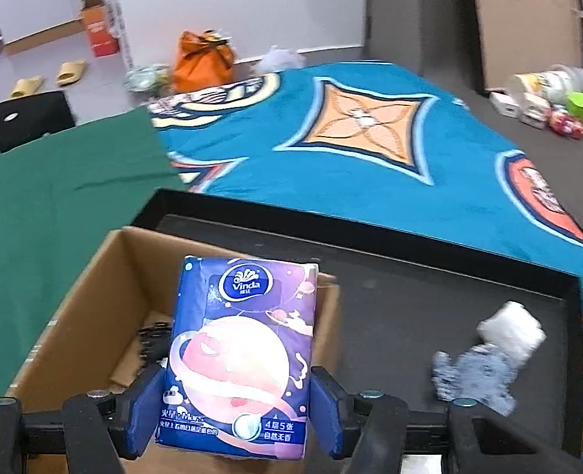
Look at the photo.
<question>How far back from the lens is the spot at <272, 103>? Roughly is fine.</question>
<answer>23 inches</answer>
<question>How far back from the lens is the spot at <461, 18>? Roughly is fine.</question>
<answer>26 inches</answer>
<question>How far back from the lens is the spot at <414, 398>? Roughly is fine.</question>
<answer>12 inches</answer>
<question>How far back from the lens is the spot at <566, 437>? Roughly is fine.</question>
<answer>10 inches</answer>
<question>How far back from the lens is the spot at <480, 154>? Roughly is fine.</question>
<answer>19 inches</answer>
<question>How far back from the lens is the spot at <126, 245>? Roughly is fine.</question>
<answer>11 inches</answer>
